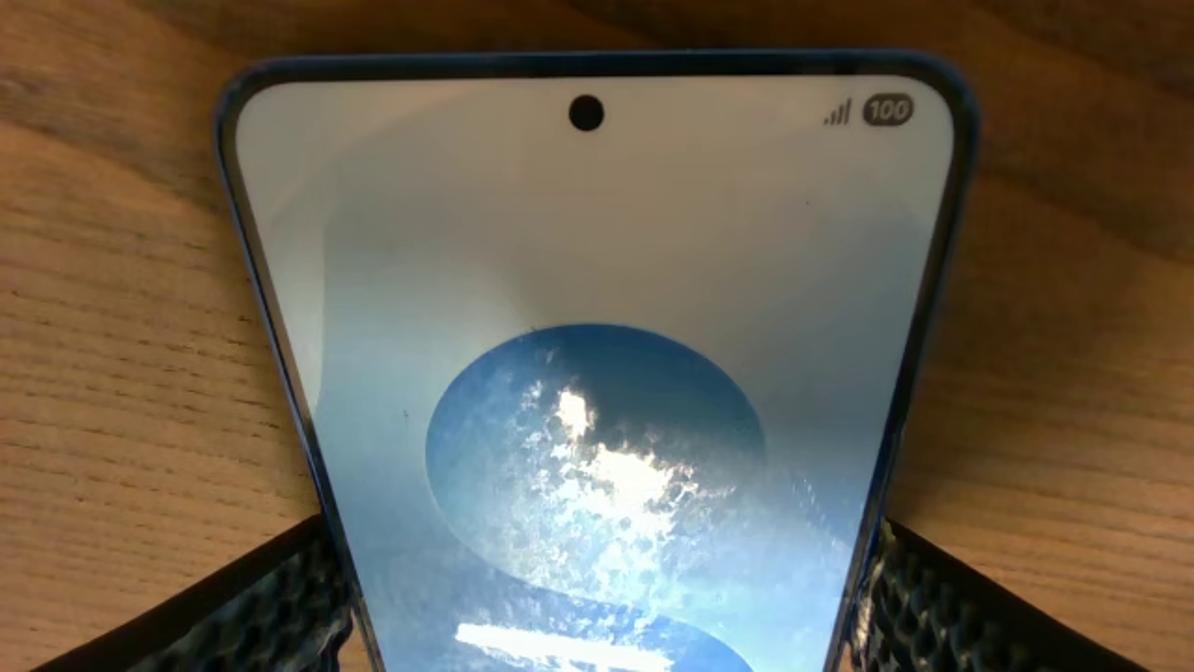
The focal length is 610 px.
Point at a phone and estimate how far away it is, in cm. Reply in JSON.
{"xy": [594, 251], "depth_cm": 6.6}
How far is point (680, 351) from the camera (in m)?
0.07
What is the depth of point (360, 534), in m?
0.09
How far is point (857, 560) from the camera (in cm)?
8.4
